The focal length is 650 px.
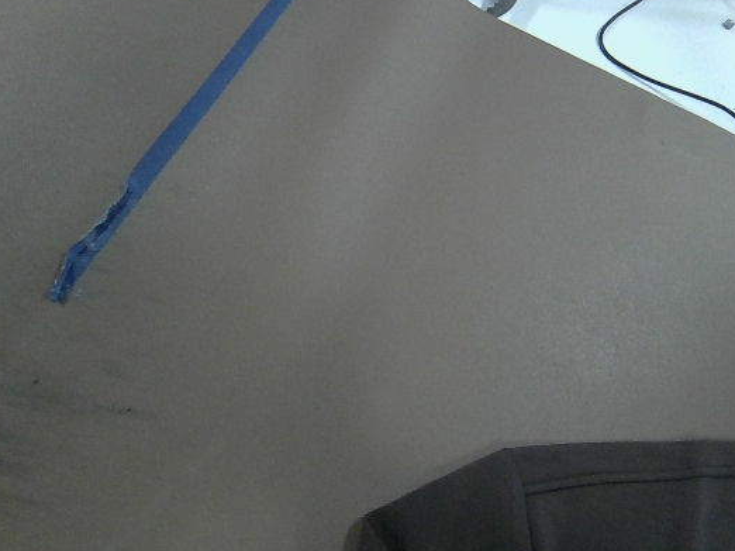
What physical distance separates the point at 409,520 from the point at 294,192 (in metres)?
0.143

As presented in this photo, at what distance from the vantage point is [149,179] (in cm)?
27.4

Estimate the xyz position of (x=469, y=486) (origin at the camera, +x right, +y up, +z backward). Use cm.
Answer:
(3.8, -7.9, -24.4)

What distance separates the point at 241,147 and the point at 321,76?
6.0 centimetres

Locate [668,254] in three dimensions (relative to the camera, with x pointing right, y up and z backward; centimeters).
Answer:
(14.7, 1.0, -32.0)

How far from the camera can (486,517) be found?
9.45 inches

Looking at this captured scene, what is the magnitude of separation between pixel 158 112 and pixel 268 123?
48 millimetres

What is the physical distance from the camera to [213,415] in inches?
9.27

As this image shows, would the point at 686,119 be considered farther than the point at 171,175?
Yes

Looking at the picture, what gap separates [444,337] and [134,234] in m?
0.132

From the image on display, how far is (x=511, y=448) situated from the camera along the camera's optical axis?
0.837ft

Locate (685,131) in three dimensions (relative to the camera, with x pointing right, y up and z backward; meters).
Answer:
(0.177, 0.080, -0.365)

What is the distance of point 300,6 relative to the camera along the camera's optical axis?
34.0 cm

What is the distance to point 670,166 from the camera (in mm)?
349

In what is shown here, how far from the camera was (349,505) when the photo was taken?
0.232m

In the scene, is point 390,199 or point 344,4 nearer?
point 390,199

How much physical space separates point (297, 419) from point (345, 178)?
4.44 inches

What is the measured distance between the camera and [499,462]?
9.88 inches

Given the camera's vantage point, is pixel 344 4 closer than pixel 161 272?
No

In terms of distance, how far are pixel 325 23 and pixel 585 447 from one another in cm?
23.9

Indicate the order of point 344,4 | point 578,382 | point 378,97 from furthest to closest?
1. point 344,4
2. point 378,97
3. point 578,382

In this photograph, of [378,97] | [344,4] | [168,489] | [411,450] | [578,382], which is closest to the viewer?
[168,489]

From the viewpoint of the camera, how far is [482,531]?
9.34 inches
